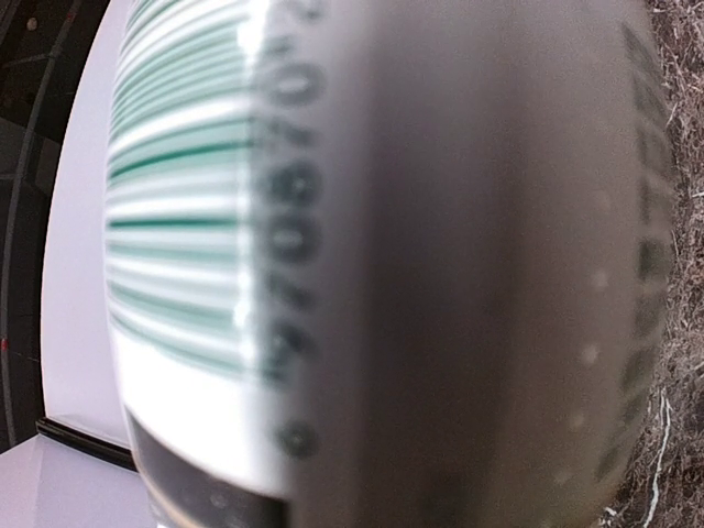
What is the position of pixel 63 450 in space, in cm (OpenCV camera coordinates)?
(-55.2, 36.5, 53.9)

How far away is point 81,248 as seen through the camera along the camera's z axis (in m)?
0.589

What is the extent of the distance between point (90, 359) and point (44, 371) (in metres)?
0.146

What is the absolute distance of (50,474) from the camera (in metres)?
0.455

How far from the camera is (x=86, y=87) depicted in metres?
0.589

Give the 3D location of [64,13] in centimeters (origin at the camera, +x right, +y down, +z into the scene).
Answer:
(-192.2, -173.3, 169.0)

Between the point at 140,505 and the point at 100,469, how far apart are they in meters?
0.133

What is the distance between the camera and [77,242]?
58.9 cm

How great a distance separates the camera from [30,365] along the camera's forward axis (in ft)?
6.541

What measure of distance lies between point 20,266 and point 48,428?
1.915 m

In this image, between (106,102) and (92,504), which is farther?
(106,102)

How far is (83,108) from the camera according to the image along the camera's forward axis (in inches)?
23.18

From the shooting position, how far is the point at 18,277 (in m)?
1.789

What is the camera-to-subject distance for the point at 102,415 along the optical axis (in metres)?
0.590

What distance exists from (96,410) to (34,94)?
2269 millimetres

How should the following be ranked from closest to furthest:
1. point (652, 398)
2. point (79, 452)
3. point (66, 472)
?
point (652, 398) → point (66, 472) → point (79, 452)

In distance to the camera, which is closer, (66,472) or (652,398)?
(652,398)
